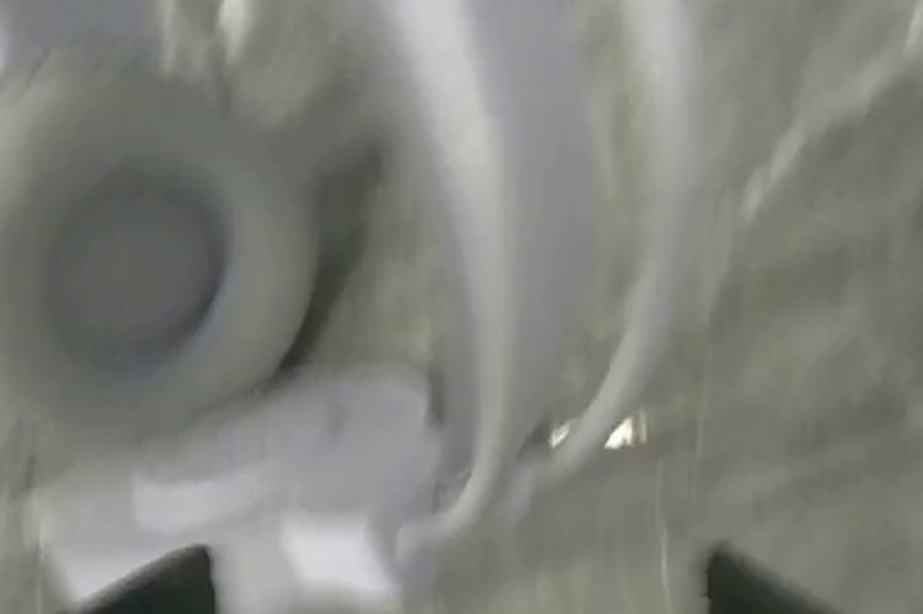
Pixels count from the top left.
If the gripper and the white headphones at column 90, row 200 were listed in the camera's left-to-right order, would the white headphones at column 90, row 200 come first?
Yes
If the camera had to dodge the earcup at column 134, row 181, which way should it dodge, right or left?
Right
